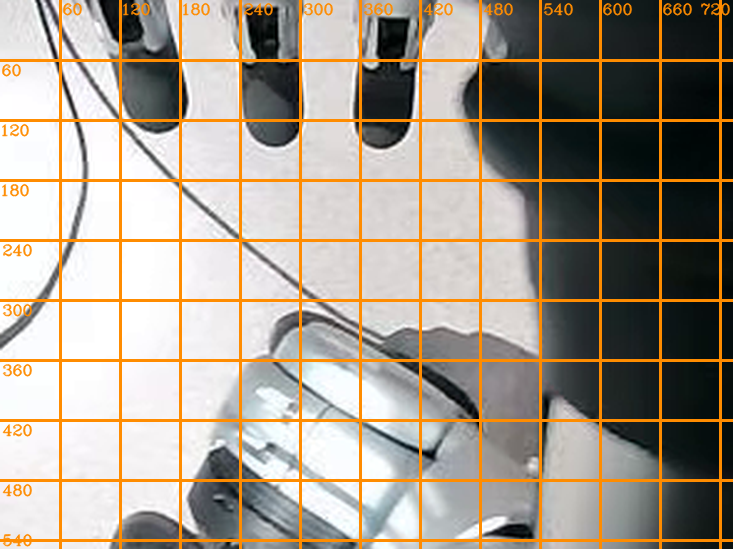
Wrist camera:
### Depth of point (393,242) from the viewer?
681 millimetres

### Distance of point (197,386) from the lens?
641 millimetres

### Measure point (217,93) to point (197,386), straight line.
257 millimetres

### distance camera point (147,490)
628 millimetres

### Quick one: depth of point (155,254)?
644 millimetres

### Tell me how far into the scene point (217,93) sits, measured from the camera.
681 millimetres

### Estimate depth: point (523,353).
683 millimetres

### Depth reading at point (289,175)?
680 millimetres

